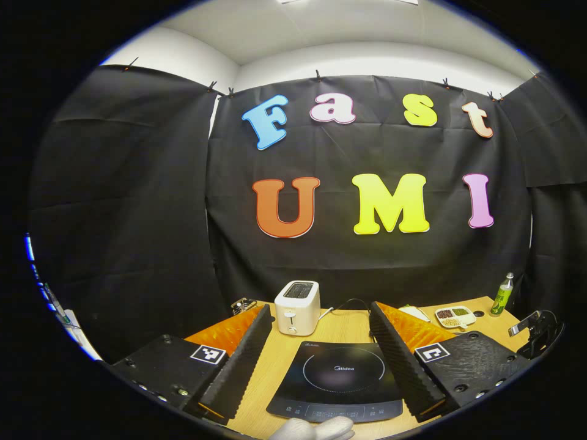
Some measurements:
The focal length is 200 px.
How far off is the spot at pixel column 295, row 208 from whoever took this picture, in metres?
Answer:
Approx. 0.838 m.
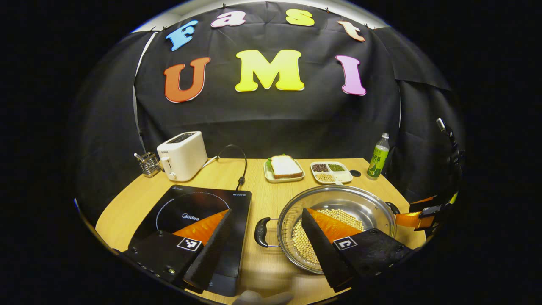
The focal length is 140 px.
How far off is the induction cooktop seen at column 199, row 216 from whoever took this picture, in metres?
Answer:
Approx. 0.238 m.
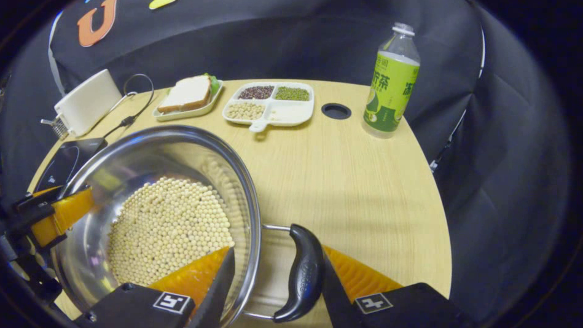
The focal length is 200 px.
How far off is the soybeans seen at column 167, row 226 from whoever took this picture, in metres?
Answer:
Approx. 0.184 m.
